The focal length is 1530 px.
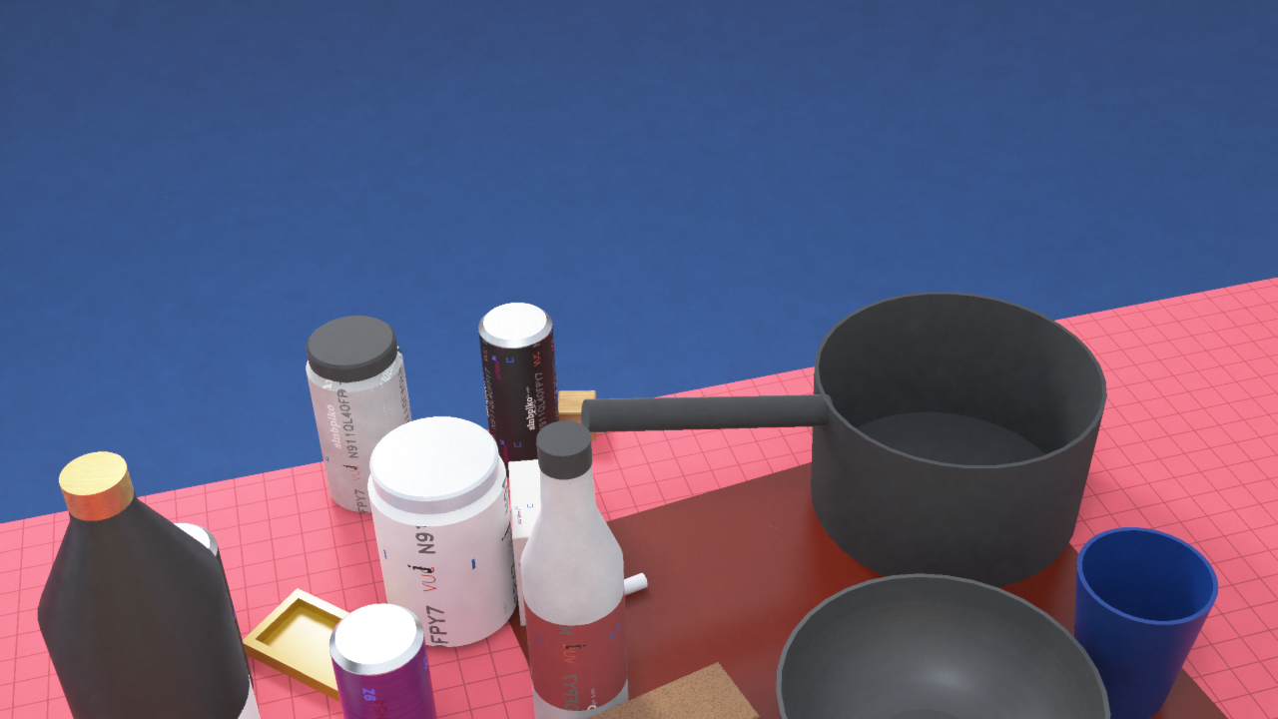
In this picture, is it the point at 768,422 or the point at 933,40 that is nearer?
the point at 768,422

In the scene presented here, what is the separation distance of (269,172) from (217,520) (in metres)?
2.117

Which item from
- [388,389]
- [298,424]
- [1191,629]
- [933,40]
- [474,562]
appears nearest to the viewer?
[1191,629]

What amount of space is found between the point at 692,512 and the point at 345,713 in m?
0.337

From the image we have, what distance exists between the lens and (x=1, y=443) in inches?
96.88

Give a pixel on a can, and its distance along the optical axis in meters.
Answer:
(518, 377), 1.091 meters

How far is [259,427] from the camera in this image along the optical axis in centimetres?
248.0

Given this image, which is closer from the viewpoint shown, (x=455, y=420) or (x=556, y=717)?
(x=556, y=717)

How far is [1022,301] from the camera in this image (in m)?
2.718

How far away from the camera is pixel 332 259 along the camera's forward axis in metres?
2.873

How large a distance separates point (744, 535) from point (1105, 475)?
0.282 meters

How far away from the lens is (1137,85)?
3.361 meters

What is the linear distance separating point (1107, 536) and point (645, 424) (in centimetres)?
30.0

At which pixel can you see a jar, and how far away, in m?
(444, 528), 0.951 m

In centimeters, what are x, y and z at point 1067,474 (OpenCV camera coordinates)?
(28.5, 7.7, 101.6)

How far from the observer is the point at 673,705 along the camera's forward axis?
0.930m

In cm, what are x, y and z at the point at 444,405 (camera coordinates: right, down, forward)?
(-32.0, 7.6, 251.5)

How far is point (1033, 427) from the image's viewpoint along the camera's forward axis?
3.816 ft

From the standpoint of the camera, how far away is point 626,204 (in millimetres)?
3008
